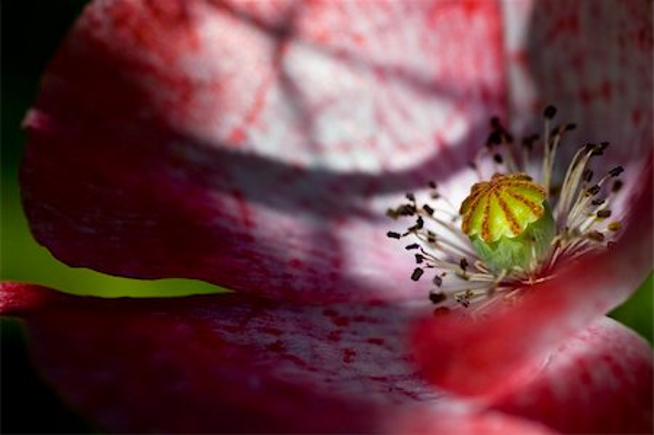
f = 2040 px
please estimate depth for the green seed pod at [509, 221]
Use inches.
The green seed pod at [509, 221] sits about 8.0 in away.
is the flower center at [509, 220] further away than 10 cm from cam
Yep.
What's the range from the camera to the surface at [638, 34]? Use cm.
It's roughly 19.6 cm from the lens.
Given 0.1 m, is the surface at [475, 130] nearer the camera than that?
Nope.
